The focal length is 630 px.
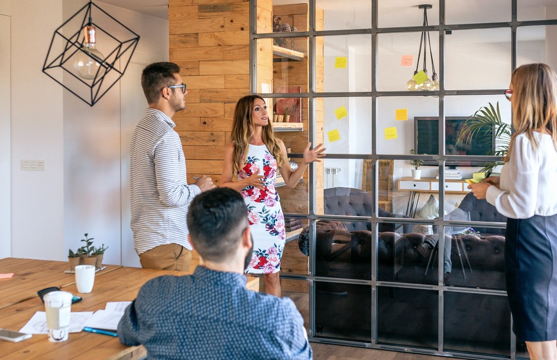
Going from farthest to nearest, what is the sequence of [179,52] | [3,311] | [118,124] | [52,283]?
[118,124] → [179,52] → [52,283] → [3,311]

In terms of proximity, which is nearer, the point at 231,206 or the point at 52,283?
the point at 231,206

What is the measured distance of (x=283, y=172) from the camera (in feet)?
12.5

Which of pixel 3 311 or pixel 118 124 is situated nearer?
pixel 3 311

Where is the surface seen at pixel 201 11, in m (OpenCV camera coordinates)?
(-0.53, -1.17, 4.34)

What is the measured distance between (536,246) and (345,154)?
67.5 inches

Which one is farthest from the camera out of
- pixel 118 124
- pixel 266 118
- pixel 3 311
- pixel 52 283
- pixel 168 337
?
pixel 118 124

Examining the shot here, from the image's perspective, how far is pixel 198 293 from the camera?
55.2 inches

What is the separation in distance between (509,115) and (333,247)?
1353mm

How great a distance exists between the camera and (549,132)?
2452 millimetres

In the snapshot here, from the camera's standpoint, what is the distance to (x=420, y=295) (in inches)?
153

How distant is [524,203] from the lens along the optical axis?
242 centimetres

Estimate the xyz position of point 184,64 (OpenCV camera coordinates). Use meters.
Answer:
(-0.66, -0.81, 4.40)

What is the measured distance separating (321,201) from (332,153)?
1.05ft

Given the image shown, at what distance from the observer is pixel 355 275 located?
4.02 meters

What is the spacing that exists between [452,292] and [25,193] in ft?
11.4

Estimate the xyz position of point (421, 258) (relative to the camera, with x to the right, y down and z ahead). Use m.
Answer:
(0.88, 0.48, 3.87)

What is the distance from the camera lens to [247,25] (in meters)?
4.18

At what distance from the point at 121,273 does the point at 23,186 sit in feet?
9.89

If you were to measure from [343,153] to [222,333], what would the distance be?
2.76m

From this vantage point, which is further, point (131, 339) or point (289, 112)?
point (289, 112)

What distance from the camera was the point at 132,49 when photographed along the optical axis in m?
5.79

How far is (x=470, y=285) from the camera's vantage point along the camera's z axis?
3784mm
